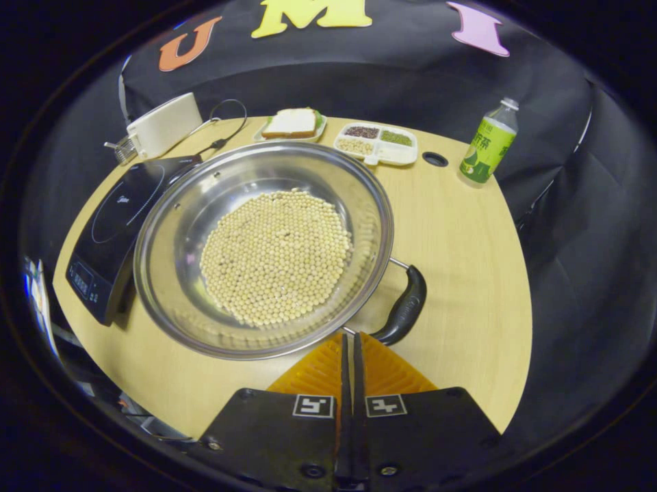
**I want to know how far pixel [396, 271] is from the camera.**
The estimated depth of pixel [396, 271] from the camera is 236 mm.

**How big is the depth gap between pixel [201, 130] and pixel [410, 370]?**
Measured from the camera, pixel [201, 130] sits behind pixel [410, 370] by 410 mm.

**What's the z-distance of pixel [256, 340] from the camera?**
Measured from the camera, pixel [256, 340] is 159 mm away.

**Does pixel [418, 95] lie beyond 1100 mm of the camera?**
No

**Distance from camera to pixel [295, 223]: does it exceed 400 mm?**
No

**Need depth of pixel [326, 181] from the camera.**
Seen from the camera, pixel [326, 181] lies at a depth of 249 mm.

**Based on this photo, what's the distance between pixel [295, 223] and pixel [410, 370]?**
Pixel [295, 223] and pixel [410, 370] are 202 mm apart.

**Tell me how far it is between pixel [418, 95] and pixel [396, 271].**
Between pixel [418, 95] and pixel [396, 271], the distance is 570 mm.

